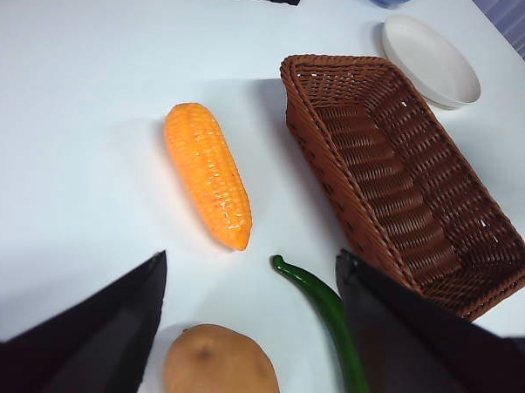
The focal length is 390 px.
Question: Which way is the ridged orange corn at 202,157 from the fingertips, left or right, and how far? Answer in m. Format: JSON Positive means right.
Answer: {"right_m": -0.040}

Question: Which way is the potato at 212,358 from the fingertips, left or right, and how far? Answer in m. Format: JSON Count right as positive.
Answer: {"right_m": -0.022}

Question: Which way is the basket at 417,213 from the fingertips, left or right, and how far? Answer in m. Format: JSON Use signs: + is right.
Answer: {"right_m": 0.178}

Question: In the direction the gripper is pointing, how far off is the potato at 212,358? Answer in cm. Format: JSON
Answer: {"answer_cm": 5.9}

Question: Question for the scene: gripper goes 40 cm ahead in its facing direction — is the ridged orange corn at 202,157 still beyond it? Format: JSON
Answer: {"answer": false}

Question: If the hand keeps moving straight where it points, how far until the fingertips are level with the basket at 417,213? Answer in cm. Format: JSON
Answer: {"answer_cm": 27.6}

